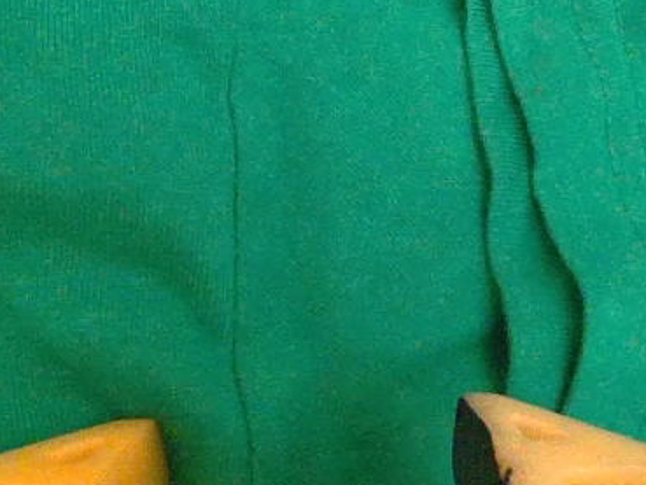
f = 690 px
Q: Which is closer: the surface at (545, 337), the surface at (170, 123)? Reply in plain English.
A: The closer one is the surface at (170, 123).
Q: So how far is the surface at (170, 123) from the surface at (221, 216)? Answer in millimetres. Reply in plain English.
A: Just about 15 millimeters.
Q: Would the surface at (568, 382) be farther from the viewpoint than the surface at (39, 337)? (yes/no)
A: Yes
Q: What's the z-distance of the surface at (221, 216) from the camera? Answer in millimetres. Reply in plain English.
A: 95 millimeters or so.
